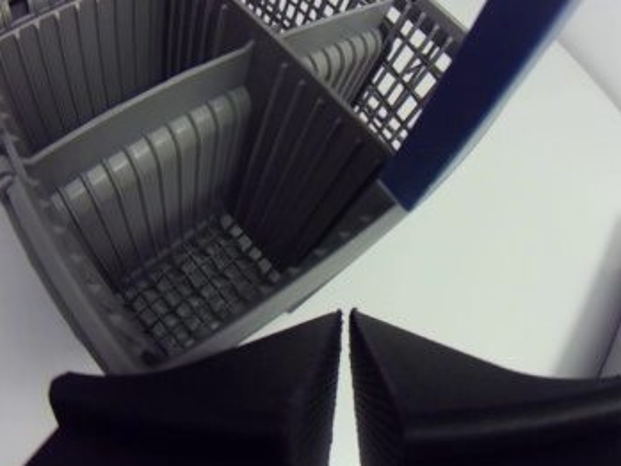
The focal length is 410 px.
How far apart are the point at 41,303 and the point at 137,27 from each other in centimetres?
13.1

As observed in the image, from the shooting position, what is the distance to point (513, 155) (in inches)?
11.38

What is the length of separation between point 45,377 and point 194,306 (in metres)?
0.082

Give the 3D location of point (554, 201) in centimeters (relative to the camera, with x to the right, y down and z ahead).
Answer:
(19.6, -2.4, 28.4)

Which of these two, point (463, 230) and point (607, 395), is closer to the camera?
point (607, 395)

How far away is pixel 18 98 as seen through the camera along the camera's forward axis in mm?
132

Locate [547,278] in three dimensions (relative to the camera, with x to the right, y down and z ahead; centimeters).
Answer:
(16.6, 3.4, 25.0)

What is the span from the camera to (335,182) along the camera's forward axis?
5.21 inches

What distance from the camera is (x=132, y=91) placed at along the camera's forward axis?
17.2 centimetres

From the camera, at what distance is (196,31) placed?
138 mm

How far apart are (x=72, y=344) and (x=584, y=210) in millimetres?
379

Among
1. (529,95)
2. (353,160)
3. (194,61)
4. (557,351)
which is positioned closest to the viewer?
(353,160)

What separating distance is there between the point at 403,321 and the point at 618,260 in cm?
23.8

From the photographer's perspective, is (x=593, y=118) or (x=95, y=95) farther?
(x=593, y=118)

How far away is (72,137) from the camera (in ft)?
0.328

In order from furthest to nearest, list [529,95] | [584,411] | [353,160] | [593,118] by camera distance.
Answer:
[593,118] → [529,95] → [353,160] → [584,411]

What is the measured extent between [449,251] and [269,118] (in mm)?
147

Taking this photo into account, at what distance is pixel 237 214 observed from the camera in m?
0.187

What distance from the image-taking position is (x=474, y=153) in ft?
0.902

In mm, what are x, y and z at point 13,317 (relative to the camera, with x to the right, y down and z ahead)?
(-143, 41, 152)

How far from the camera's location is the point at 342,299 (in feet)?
0.669

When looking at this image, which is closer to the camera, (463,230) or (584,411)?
(584,411)

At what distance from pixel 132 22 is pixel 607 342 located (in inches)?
14.42
